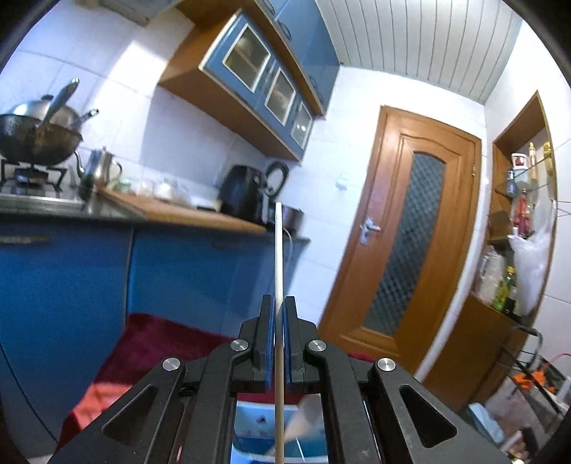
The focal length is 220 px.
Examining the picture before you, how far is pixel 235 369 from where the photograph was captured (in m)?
0.069

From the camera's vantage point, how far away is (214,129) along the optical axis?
1.102 m

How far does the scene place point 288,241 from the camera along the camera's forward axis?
119.7cm

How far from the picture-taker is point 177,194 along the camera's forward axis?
0.823m

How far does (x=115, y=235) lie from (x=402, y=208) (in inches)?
58.37

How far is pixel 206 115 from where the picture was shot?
101.0 cm

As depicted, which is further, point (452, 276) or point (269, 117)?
point (452, 276)

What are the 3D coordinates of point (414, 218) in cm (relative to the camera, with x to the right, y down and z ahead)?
(88.2, -16.6, 125.7)

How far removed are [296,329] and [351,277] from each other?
1405mm

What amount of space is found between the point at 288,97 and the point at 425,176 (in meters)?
1.032

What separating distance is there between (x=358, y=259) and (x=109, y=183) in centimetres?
142.7

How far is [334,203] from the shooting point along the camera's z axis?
1.480 metres

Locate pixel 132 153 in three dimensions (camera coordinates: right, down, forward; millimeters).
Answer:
(-636, -391, 735)

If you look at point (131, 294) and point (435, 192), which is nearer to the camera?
point (131, 294)

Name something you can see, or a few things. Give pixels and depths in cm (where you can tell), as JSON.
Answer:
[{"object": "blue box", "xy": [250, 425], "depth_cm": 15.9}, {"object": "thin wooden chopstick", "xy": [278, 257]}]

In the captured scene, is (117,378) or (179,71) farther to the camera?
(179,71)

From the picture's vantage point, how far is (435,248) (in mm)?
1196

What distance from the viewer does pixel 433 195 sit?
1199 millimetres
